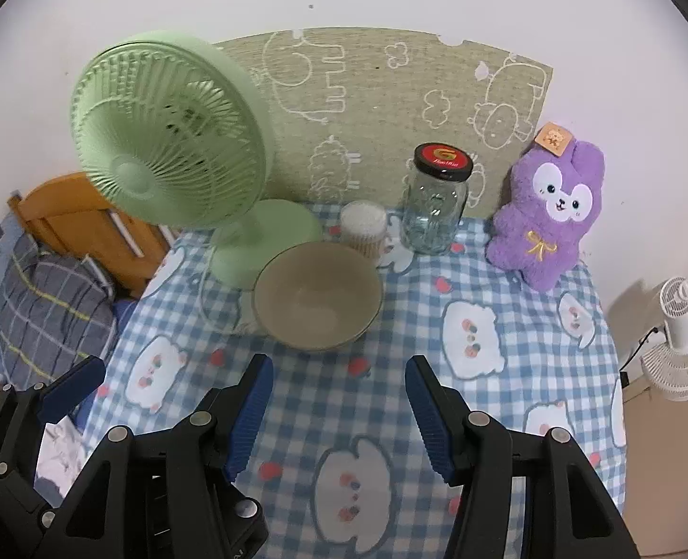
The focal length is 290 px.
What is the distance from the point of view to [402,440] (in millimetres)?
253

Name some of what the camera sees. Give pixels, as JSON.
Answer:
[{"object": "white fan", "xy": [685, 337]}, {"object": "glass jar", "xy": [434, 208]}]

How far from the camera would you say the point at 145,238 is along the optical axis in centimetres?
57.7

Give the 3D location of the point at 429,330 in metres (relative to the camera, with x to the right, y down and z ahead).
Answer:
(0.100, 0.059, 0.329)

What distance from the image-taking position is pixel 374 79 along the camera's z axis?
1.001 feet

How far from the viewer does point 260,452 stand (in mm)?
246

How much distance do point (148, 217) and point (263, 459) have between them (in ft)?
0.871

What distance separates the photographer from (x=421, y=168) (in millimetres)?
307

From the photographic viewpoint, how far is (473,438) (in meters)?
0.069

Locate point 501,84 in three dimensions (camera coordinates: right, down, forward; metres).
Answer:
(0.199, -0.248, 0.269)

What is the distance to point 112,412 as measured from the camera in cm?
25.4

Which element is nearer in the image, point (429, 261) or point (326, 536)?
point (326, 536)

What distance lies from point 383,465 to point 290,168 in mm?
421

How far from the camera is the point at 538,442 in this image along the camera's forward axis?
64mm

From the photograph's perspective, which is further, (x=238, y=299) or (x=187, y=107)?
(x=238, y=299)

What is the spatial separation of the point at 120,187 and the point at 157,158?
0.064m

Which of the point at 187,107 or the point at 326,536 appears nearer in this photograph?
the point at 187,107

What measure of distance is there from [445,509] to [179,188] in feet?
1.220
